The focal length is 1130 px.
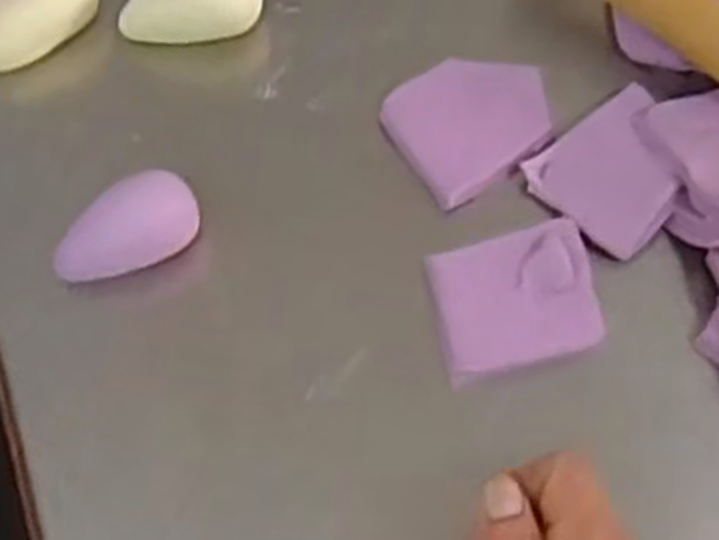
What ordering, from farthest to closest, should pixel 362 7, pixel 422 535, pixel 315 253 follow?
pixel 362 7
pixel 315 253
pixel 422 535

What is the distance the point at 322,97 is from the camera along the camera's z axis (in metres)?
0.561

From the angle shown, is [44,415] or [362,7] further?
[362,7]

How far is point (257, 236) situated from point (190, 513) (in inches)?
5.11

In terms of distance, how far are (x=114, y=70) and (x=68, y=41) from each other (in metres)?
0.027

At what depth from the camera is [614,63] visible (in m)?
0.568

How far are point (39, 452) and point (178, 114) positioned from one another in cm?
17.7

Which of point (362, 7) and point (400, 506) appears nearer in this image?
point (400, 506)

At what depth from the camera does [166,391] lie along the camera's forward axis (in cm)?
49.6

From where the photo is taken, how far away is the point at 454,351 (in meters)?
0.488

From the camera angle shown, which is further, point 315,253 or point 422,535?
point 315,253

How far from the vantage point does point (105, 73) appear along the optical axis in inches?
22.57

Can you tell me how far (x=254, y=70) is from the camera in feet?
1.878

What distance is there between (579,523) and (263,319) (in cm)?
17.7

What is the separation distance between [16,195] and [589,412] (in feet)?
0.943

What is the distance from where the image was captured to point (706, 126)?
1.681ft

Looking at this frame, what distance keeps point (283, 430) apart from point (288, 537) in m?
0.044

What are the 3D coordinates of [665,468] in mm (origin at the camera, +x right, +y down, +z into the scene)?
(128, 81, 471)

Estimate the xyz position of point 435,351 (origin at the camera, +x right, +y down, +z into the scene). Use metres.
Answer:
(0.033, 0.034, 0.491)

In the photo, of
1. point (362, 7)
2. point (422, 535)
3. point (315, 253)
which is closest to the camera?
point (422, 535)

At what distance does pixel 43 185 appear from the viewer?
55.0 centimetres

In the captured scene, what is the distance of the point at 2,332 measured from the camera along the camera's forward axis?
50.9 centimetres

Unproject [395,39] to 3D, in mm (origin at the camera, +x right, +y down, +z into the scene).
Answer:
(19, -121, 582)
